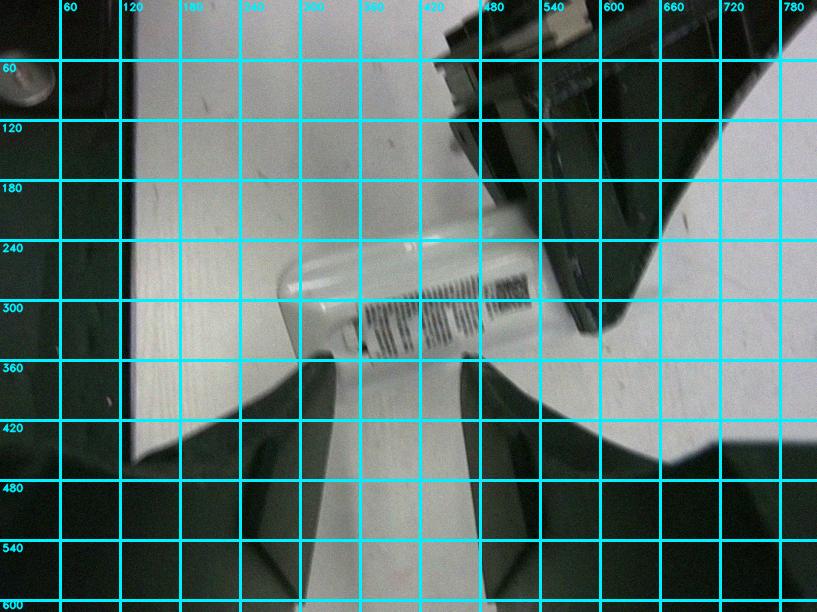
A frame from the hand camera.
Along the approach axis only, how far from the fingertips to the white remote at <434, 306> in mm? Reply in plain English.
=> Close to 16 mm.
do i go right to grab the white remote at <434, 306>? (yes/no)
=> Yes
